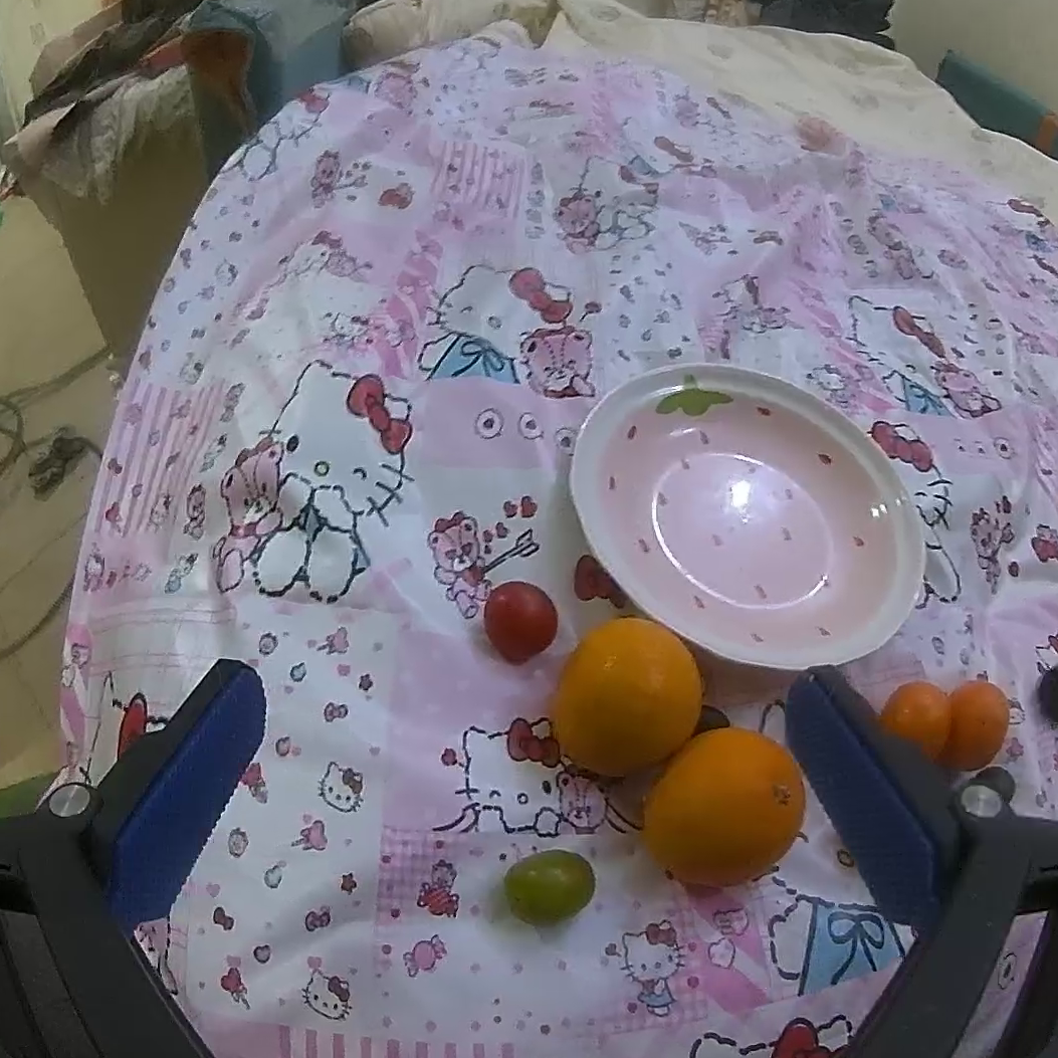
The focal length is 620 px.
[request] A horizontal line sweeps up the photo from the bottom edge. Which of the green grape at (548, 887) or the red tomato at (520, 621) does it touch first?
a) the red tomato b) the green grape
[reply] b
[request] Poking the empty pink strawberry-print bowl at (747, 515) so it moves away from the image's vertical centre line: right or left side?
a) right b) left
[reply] b
